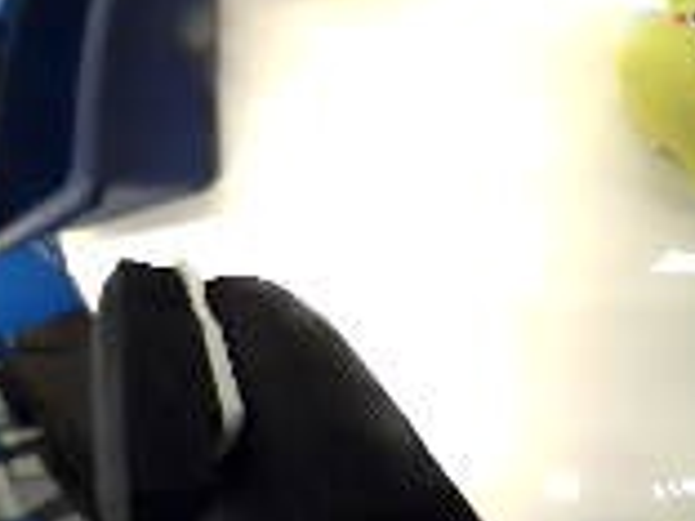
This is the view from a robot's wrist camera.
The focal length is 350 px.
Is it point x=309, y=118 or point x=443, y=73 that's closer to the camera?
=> point x=443, y=73
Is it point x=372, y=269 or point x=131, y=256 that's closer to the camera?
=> point x=372, y=269
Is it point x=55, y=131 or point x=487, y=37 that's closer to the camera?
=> point x=487, y=37
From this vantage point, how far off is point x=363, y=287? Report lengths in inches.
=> 6.9 in
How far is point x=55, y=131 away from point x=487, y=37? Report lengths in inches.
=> 14.1 in
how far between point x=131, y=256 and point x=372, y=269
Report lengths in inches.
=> 8.1 in
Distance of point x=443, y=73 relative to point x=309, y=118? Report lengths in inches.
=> 2.8 in
